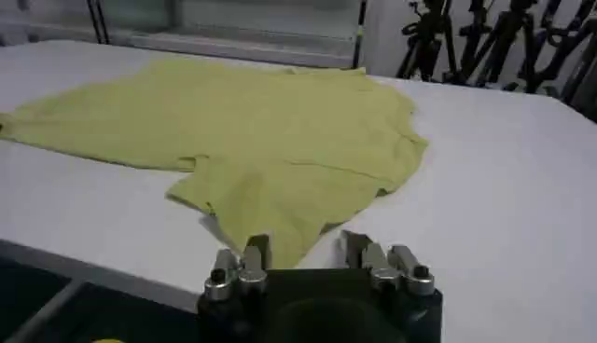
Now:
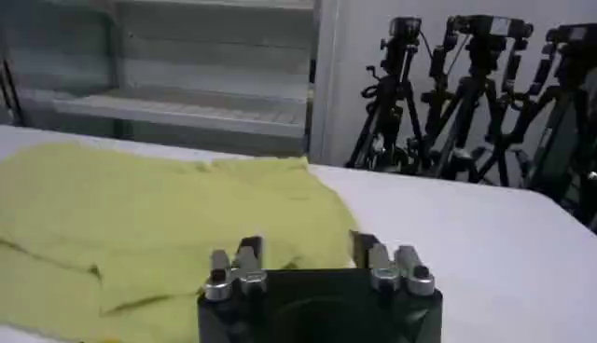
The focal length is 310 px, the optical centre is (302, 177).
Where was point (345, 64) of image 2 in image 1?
[387, 3]
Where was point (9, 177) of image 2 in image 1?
[161, 74]
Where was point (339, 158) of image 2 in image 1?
hidden
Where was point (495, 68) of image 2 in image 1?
[536, 2]
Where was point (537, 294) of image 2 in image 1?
[529, 141]
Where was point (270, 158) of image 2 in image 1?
[337, 69]
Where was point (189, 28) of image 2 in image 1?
out of view
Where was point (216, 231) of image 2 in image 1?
[313, 104]
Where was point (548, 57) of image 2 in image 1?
out of view
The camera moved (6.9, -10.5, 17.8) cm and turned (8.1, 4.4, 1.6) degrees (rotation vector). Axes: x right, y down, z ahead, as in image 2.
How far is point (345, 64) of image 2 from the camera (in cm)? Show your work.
Match in image 1: (387, 3)
Lens distortion: small
Without the rotation = (387, 3) rotated by (-8.1, -4.4, -1.6) degrees = (353, 57)
Parallax in x = 353 - 345 = 8 px, too small to triangulate
Depth by eye: about 132.6 cm
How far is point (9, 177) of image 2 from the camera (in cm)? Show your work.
Match in image 1: (161, 74)
Lens distortion: small
Without the rotation = (161, 74) rotated by (-8.1, -4.4, -1.6) degrees = (135, 122)
Parallax in x = 135 - 9 = 126 px
Pixels from centre = 135 - 302 = -167 px
Depth = (focal length * move right - pixels from centre * move ahead) / parallax = (310 * 6.9 - (-167) * 17.8) / 126 = (2139 - (-2972.6)) / 126 = 5111.6 / 126 = 40.6 cm
